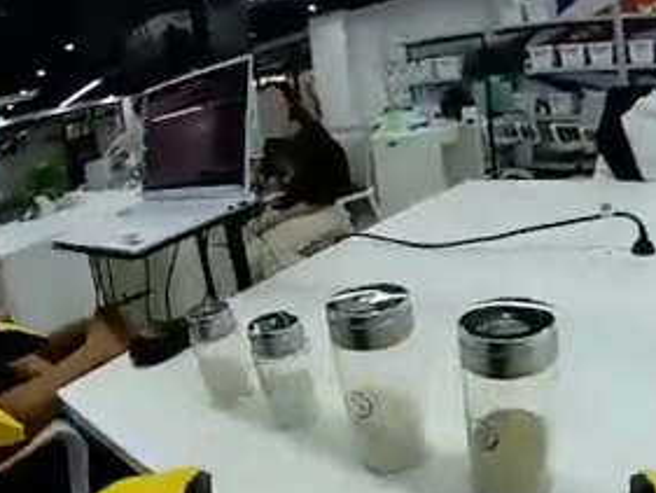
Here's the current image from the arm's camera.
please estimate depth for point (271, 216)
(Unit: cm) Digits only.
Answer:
245.1
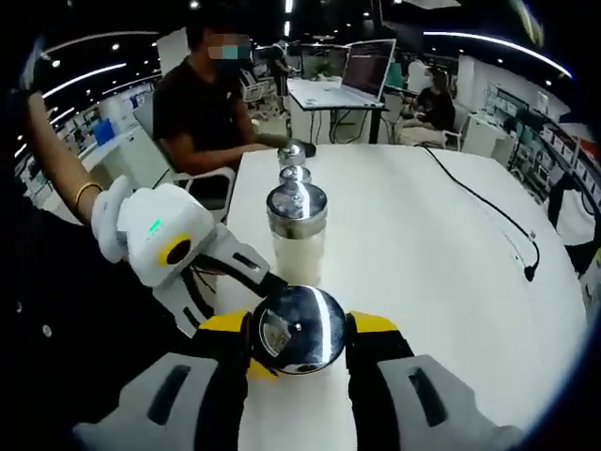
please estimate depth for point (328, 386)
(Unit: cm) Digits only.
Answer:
15.3
